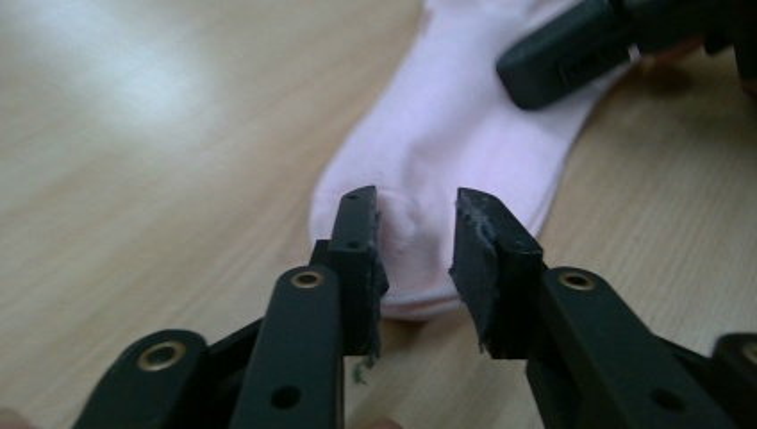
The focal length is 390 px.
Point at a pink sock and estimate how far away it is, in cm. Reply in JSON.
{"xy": [445, 138], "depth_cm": 14.4}
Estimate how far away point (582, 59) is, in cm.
14.1
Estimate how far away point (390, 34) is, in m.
0.197
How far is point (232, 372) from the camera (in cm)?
6.6
